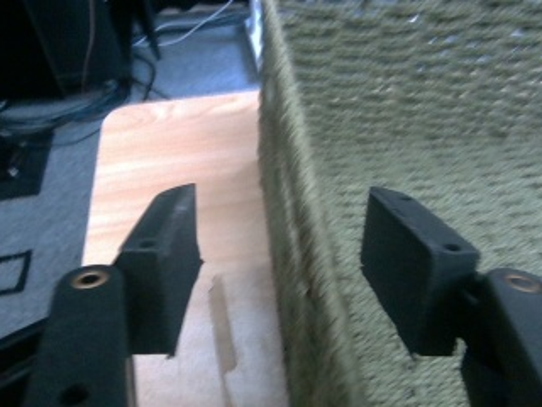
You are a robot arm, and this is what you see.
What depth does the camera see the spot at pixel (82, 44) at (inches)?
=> Roughly 46.1 inches
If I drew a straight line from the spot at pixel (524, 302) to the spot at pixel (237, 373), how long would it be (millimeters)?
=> Roughly 147 millimeters
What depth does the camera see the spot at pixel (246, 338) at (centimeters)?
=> Roughly 19.3 centimeters
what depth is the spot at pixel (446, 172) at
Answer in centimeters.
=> Roughly 27.6 centimeters
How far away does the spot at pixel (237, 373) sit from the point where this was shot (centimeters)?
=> Roughly 18.2 centimeters
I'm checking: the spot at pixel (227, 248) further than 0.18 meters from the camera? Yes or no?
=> Yes
